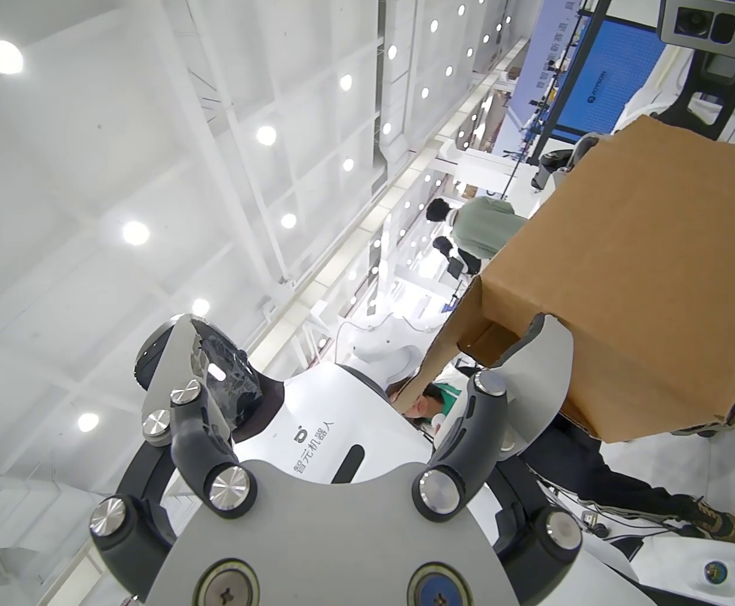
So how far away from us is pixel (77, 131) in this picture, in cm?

Approx. 208.1 centimeters.

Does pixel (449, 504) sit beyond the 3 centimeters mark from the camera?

Yes.

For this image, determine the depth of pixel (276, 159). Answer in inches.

Approx. 140.2 inches.

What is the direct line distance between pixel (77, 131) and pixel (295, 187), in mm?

Approx. 2406 millimeters.

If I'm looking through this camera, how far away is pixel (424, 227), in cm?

Approx. 642.4 centimeters.

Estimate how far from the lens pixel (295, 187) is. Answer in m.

Approx. 3.983 meters.

